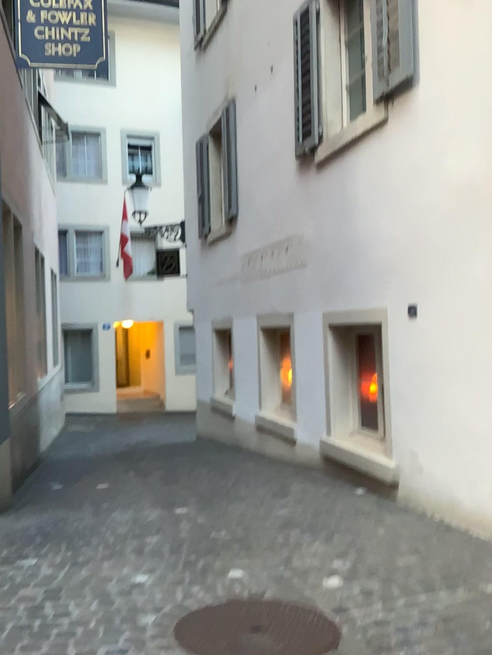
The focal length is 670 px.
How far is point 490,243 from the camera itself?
376 centimetres

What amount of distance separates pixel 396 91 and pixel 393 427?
2445mm

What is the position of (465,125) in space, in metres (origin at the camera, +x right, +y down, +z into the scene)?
(1.31, -1.21, 3.96)

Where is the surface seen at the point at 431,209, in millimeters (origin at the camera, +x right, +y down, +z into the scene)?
(1210, -772, 4336)

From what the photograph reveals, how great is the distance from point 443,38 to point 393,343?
6.85 ft

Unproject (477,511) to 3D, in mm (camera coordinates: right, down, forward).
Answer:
(1366, 1086, 3933)

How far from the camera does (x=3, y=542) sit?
4052 mm

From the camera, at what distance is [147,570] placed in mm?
3594

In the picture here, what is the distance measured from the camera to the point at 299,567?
144 inches

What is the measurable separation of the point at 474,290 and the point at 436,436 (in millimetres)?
1032

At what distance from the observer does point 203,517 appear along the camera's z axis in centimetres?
474

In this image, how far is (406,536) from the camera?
4.05 metres

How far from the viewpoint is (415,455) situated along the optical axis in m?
4.64

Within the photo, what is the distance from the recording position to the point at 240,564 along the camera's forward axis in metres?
3.73

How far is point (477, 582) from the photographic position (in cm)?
324
